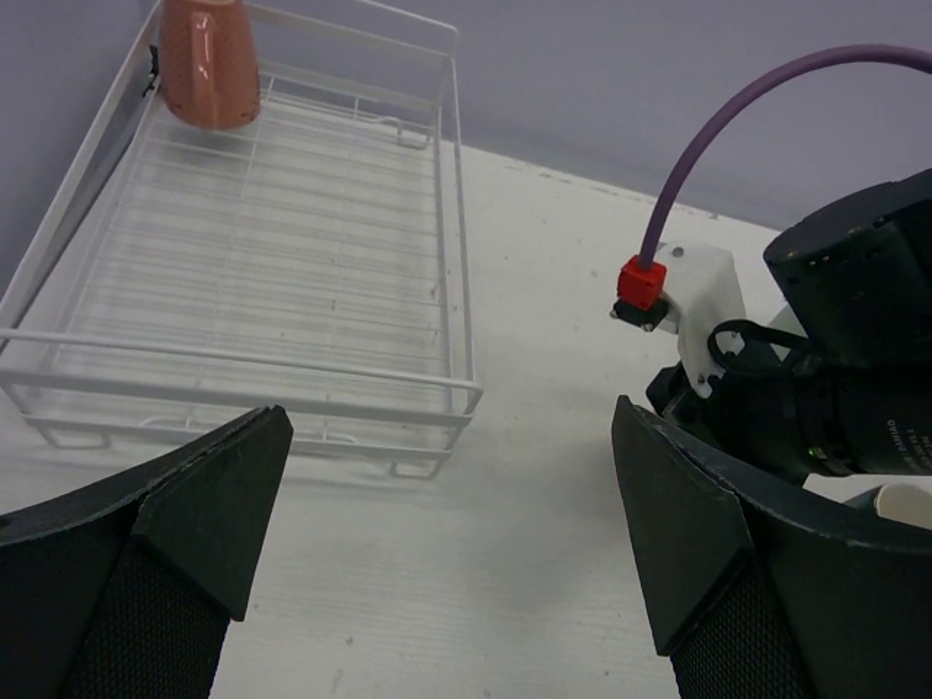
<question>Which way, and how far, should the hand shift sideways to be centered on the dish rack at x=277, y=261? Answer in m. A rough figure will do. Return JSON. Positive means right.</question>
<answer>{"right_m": -0.16}</answer>
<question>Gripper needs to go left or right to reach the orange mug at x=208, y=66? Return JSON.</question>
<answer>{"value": "left"}</answer>
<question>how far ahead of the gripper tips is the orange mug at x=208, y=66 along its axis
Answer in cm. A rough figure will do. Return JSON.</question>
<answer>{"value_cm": 37}</answer>
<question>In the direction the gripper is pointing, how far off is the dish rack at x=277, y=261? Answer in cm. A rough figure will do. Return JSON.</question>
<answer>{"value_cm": 31}</answer>
